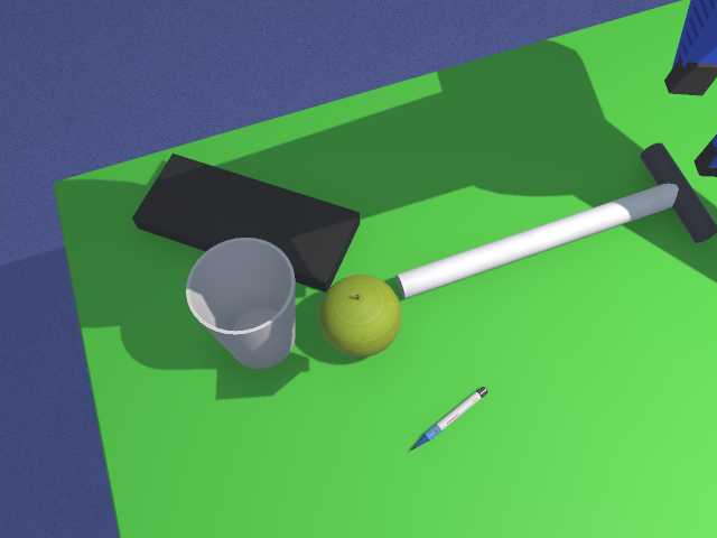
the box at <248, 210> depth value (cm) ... 81
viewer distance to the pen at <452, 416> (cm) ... 71
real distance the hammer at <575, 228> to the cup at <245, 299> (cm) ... 33
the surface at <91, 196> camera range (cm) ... 86
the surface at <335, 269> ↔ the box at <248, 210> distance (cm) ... 11
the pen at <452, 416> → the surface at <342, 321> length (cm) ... 13
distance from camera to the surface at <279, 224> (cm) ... 80
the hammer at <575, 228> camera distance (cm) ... 78
